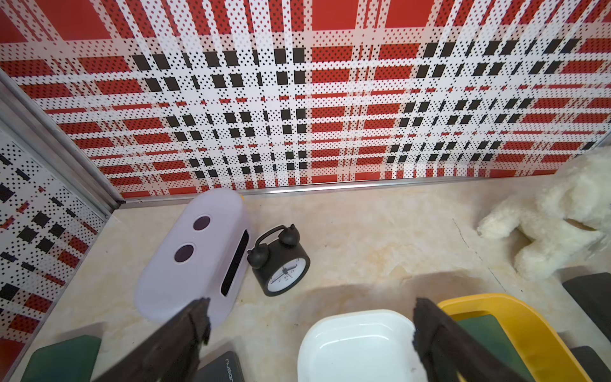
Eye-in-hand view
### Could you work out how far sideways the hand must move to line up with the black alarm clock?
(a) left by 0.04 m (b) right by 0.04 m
(a)

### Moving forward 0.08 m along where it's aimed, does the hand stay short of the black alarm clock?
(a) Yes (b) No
(a)

